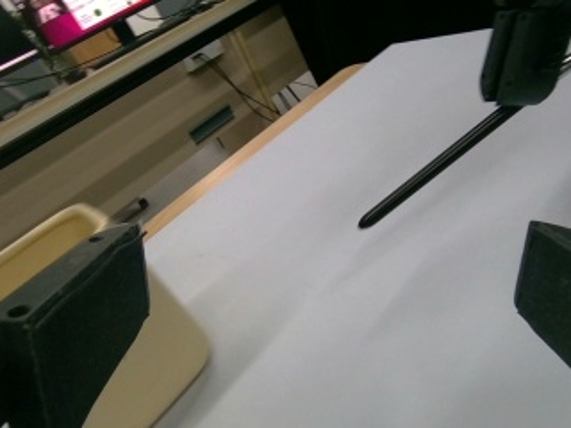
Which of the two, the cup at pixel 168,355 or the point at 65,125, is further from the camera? the point at 65,125
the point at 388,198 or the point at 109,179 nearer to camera the point at 388,198
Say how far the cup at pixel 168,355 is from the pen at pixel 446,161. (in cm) approximately 18.2 centimetres
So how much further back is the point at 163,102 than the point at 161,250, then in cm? approximately 106.0 centimetres
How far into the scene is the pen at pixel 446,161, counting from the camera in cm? approximately 19.4 centimetres
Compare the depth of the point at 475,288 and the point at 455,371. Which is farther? the point at 475,288
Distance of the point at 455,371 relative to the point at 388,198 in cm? approximately 8.7 centimetres
